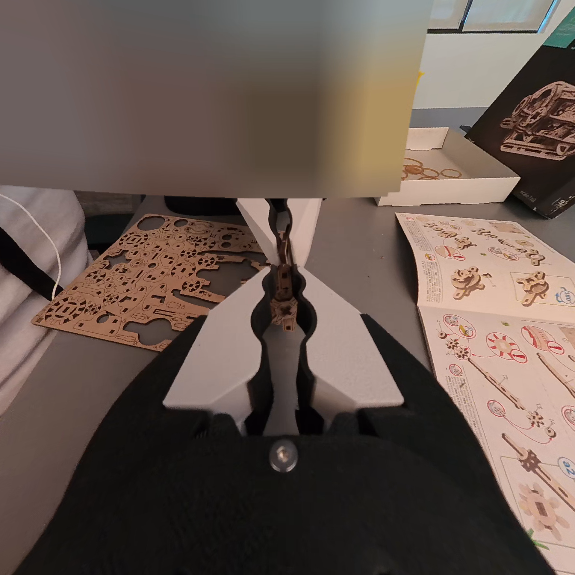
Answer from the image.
Query: is point (298, 211) closer than 400 mm to the camera
Result: yes
Query: Looking at this photo, what's the depth of point (37, 229), in millimeters? Number only.
Result: 208
Query: Where along the depth axis is point (283, 293), counting from the camera, in millimeters? Number only.
Result: 153
Query: Point (480, 145) is how far from the camera, in millimeters? Number only.
Result: 360
Query: I'd like to know the distance between point (298, 211) and point (480, 145). Give it in millimeters. Number only.
Result: 381
Query: How far is point (528, 467) from where the picture was taken, in millimeters? Number only.
Result: 136
